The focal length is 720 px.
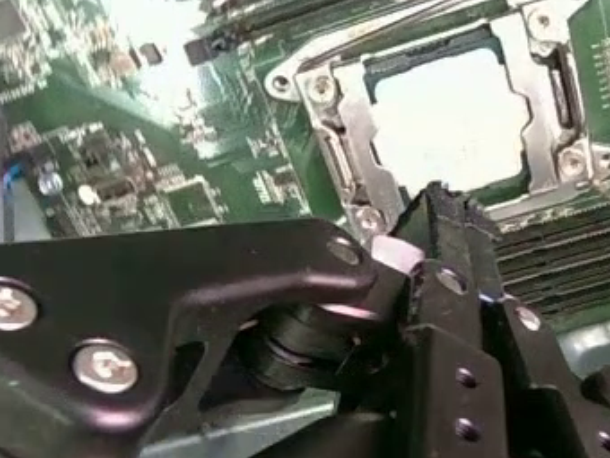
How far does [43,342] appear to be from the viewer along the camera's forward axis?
71 millimetres

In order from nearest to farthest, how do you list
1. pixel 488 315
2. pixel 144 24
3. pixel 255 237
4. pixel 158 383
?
pixel 158 383 → pixel 255 237 → pixel 488 315 → pixel 144 24

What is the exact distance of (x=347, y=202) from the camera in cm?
23.9

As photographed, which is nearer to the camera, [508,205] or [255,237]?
[255,237]

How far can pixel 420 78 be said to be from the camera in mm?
215

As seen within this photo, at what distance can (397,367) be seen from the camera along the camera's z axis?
0.096m

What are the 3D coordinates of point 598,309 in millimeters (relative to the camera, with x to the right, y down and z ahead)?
(107, 29, 249)

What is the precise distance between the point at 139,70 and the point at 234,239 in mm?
149

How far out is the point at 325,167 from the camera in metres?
0.240

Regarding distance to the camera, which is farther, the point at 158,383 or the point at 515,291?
the point at 515,291

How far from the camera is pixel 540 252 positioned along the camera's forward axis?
24.2cm

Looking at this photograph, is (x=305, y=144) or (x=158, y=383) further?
(x=305, y=144)

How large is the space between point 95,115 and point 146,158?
0.020 m

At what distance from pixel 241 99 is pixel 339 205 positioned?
47mm

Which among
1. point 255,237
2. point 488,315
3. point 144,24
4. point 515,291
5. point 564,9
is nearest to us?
point 255,237

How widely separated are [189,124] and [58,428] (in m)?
0.182

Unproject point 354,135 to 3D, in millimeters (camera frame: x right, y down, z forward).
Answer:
(16, -29, 227)

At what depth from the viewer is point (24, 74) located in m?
0.240

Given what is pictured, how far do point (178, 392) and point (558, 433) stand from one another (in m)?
0.050

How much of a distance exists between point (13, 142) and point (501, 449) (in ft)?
0.704

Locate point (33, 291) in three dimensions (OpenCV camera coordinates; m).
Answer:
(-0.027, 0.007, 0.076)

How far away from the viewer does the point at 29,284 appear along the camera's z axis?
0.252 ft

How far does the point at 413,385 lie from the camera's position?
0.086 m
